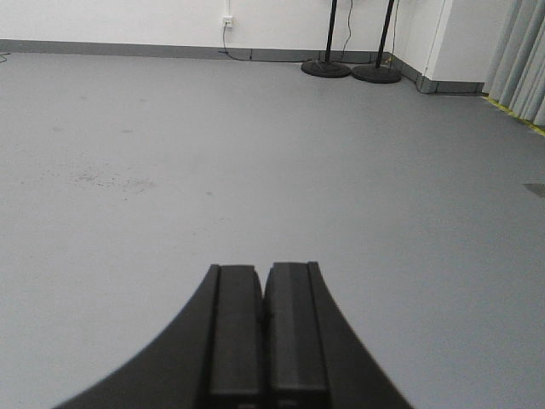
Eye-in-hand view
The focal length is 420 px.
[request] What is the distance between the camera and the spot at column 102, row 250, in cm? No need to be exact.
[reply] Maybe 140 cm.
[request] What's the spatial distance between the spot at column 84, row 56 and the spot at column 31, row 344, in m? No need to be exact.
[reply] Roughly 2.66 m.
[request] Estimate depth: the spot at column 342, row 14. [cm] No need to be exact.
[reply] Approximately 328 cm.
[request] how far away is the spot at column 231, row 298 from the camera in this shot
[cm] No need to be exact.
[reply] I'd say 12 cm.
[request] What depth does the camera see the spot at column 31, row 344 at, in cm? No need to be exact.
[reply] It's about 108 cm away.
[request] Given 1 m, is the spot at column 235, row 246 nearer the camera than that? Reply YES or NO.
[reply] NO
